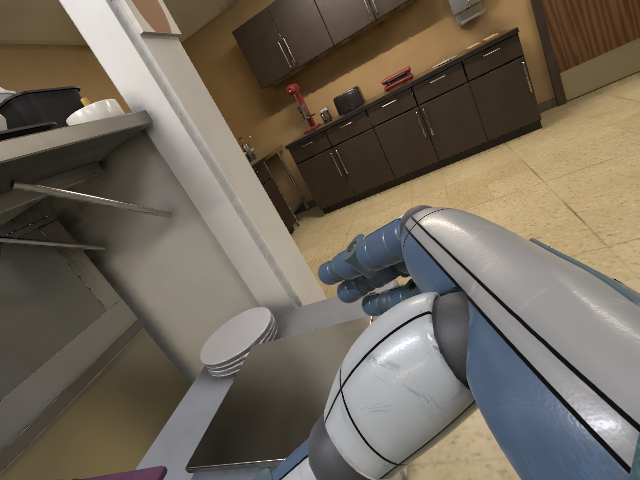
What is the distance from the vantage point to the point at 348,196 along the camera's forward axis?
393.4 centimetres

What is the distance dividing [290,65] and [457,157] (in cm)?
194.7

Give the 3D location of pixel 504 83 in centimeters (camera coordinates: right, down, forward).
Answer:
(160.9, -136.5, 312.3)

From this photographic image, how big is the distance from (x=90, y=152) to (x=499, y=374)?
83.3 centimetres

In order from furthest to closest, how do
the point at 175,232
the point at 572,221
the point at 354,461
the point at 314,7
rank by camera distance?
1. the point at 314,7
2. the point at 572,221
3. the point at 175,232
4. the point at 354,461

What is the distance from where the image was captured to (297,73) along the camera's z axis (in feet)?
13.282

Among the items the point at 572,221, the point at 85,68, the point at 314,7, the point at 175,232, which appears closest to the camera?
the point at 175,232

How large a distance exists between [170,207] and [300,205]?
3.938 metres

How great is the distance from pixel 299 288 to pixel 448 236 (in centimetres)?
83.6

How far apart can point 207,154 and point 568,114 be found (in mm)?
3659

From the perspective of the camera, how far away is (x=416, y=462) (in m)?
1.160

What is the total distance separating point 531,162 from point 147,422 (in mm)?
2945

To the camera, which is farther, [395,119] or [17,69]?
[395,119]

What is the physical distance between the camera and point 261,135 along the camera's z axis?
14.693ft

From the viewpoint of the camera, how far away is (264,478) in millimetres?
111

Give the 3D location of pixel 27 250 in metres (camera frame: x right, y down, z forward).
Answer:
(-0.690, 0.025, 0.845)

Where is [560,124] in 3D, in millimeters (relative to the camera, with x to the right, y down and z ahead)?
(2110, -1013, 3141)

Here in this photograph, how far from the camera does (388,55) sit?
3.760 m

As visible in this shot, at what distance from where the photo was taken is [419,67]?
147.44 inches

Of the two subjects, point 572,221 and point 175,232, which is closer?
point 175,232

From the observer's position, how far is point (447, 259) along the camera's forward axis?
0.299 feet

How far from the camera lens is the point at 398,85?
365.9cm

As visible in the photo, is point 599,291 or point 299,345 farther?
point 299,345
